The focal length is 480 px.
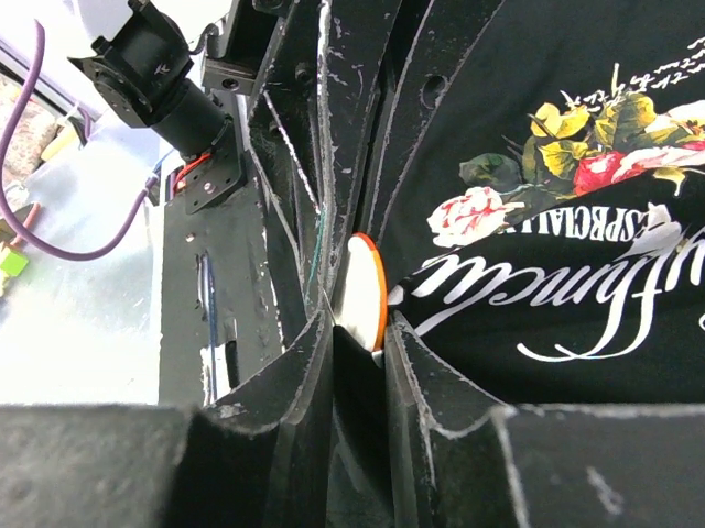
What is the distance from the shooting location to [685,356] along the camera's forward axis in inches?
6.15

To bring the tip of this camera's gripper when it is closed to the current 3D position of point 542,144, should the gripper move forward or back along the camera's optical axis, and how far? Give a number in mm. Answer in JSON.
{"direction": "forward", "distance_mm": 142}

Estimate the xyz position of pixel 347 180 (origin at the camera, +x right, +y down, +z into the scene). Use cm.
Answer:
(-0.1, -2.4, 13.9)

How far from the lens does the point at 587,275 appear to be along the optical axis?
0.15m

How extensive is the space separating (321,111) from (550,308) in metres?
0.10

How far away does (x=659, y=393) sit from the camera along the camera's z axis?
6.03 inches

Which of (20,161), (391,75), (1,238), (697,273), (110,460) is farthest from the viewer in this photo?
(20,161)

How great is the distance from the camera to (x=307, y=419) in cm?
7.5

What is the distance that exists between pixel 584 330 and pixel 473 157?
18.4cm

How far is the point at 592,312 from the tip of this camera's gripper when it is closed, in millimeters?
78

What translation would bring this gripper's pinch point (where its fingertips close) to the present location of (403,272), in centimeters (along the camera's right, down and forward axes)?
(3.0, -1.2, 14.7)

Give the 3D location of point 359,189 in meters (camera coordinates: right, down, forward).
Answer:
(0.002, -0.022, 0.143)

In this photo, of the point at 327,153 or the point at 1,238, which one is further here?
the point at 1,238

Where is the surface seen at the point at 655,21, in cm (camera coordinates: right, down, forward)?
(19.0, -15.2, 29.1)

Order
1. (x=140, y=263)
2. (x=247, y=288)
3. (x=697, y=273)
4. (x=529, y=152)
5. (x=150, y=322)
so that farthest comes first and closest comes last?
(x=140, y=263) > (x=150, y=322) > (x=247, y=288) > (x=529, y=152) > (x=697, y=273)

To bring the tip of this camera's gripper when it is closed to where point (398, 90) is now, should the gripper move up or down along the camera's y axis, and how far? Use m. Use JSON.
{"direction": "up", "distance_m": 0.066}

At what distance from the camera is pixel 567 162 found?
10.81 inches

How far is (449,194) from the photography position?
309 mm

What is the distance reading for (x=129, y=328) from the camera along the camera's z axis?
0.42 m

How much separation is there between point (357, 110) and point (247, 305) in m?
0.25

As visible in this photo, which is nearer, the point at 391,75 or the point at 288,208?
the point at 391,75

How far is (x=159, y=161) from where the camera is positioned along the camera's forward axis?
56.4cm

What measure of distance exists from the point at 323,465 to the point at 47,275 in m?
0.59

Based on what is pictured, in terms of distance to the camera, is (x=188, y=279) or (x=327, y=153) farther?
(x=188, y=279)

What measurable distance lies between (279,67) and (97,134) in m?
0.70

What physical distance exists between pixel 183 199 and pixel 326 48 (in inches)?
15.73

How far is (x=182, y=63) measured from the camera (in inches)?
17.25
